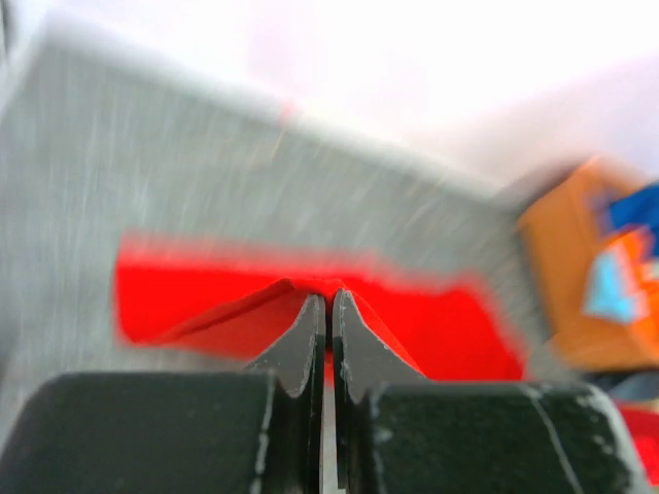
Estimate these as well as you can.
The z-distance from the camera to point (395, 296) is 23.1 inches.
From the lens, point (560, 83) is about 24.7 inches away.
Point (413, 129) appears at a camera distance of 28.3 inches.
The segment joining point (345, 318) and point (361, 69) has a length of 23.0 inches.
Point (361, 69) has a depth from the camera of 24.2 inches.
